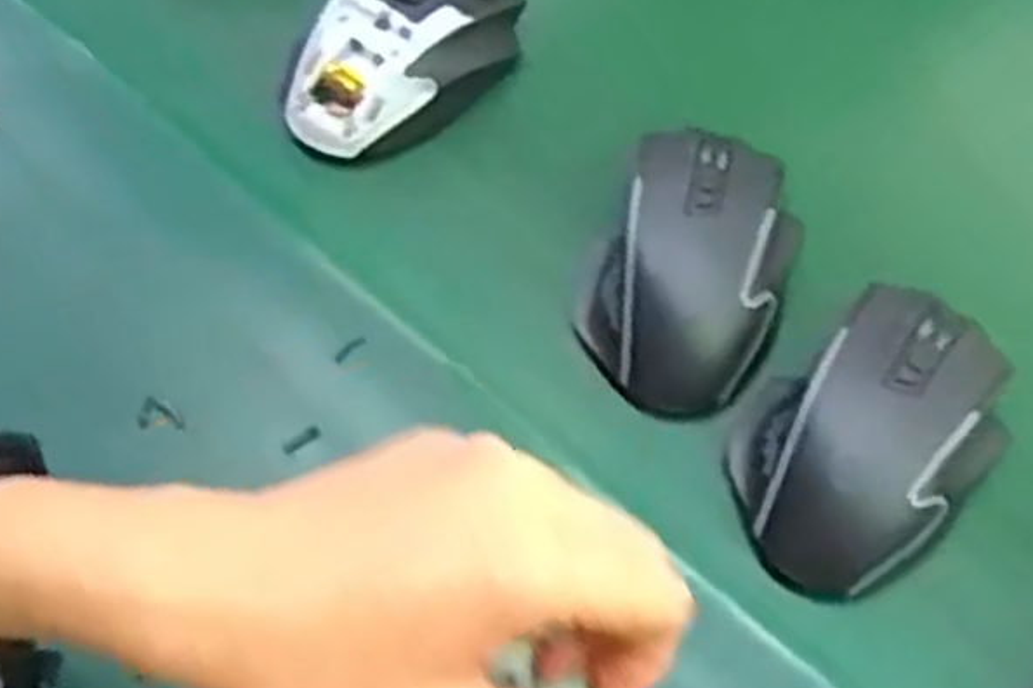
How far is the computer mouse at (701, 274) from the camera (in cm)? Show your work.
Opposite edges: (741, 142), (641, 411)
Actual size ≈ 10.9 cm
Size in pixels = √((741 − 641)² + (411 − 142)²) = 287 px
Focal length ≈ 1350 px
Distance from the camera = focal length × actual size / size in pixels = 1350 × 10.9 / 287 = 51.3 cm
